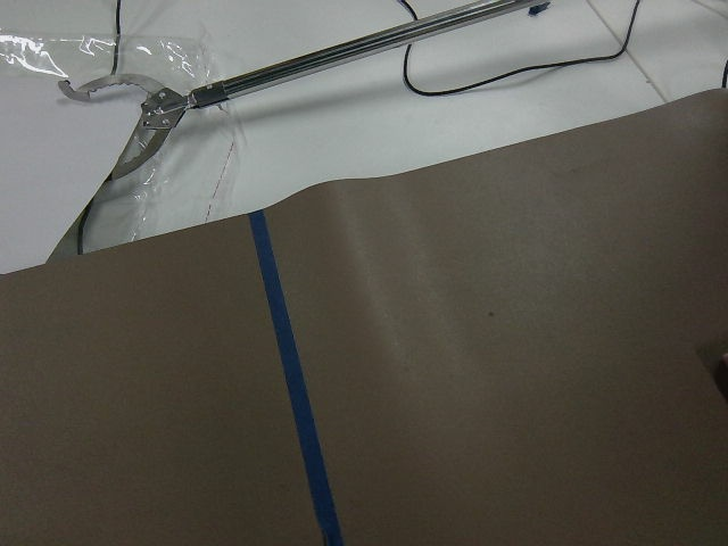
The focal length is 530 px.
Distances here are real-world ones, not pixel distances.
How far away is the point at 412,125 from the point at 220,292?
0.957ft

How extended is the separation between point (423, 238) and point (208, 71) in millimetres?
361

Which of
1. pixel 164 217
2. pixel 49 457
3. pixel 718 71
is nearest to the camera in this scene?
pixel 49 457

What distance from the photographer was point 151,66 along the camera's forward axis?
1.861ft

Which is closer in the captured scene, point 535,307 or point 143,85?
point 535,307

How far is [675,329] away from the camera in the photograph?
12.04 inches

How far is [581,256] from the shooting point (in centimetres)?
33.1

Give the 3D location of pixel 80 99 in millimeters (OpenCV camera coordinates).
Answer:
(-291, -181, 540)

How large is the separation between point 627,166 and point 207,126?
1.261 ft

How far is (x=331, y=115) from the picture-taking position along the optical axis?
1.766 feet

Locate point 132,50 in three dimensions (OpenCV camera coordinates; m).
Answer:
(-0.256, -0.249, 0.583)

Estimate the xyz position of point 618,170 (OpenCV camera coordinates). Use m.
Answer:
(0.173, -0.072, 0.360)

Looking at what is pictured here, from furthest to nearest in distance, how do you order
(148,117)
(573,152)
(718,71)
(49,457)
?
(718,71) > (148,117) > (573,152) > (49,457)

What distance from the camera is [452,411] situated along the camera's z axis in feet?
0.948

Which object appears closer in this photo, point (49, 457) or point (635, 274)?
point (49, 457)

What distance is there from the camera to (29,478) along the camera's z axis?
0.924 ft

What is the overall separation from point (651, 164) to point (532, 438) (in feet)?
0.691

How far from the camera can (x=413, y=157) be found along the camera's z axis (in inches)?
20.08

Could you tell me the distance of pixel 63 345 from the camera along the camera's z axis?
316mm

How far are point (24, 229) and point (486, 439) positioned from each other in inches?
15.18

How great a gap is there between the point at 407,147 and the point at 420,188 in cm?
17.0

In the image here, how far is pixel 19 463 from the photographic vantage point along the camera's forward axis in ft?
0.936

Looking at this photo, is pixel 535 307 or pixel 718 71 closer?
pixel 535 307
